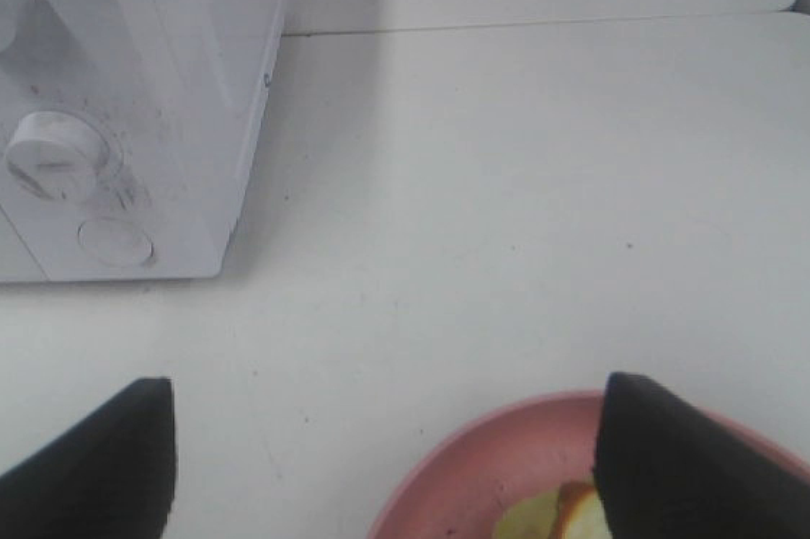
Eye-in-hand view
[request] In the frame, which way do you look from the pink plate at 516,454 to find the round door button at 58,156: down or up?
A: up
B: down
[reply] A: up
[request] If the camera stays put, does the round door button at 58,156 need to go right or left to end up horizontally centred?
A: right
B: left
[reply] A: right
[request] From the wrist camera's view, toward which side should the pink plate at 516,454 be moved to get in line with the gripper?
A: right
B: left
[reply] B: left
